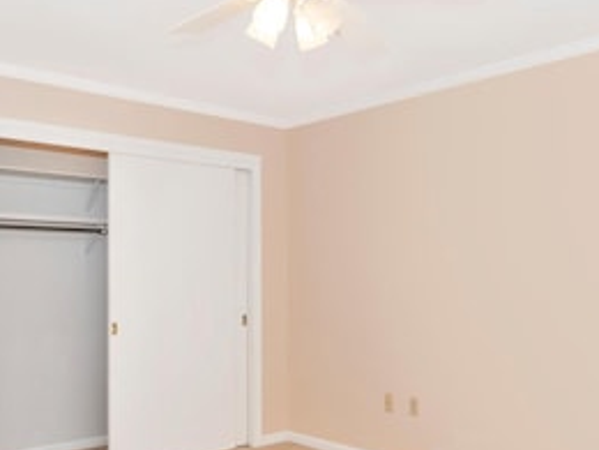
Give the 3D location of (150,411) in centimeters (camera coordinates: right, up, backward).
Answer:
(-99, -128, -484)

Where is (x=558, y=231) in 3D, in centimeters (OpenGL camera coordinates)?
(140, -5, -378)

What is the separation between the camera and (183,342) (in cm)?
505

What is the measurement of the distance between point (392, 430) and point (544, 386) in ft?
4.03

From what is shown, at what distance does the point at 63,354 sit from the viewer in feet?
17.7

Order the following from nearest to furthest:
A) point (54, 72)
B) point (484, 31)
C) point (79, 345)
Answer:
point (484, 31), point (54, 72), point (79, 345)

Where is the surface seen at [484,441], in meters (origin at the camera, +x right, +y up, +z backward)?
(1.10, -1.28, -4.04)

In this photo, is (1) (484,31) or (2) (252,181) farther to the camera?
(2) (252,181)

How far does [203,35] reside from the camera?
3779 millimetres

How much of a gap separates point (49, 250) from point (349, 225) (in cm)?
219

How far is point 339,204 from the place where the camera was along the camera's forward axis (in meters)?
5.17

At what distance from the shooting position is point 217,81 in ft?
15.2

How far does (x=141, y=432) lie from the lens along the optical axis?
4.77 meters

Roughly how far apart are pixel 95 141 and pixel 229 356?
5.71ft

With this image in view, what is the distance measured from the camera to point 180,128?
16.8ft

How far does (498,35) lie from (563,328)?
154 cm

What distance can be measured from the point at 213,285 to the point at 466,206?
1.95m

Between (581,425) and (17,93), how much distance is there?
12.0ft

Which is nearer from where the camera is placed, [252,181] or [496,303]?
[496,303]

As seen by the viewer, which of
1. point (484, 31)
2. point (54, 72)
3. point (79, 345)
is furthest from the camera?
point (79, 345)

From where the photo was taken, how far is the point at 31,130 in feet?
14.7

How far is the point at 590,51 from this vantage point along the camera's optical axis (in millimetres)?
3709

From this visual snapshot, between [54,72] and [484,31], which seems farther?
[54,72]
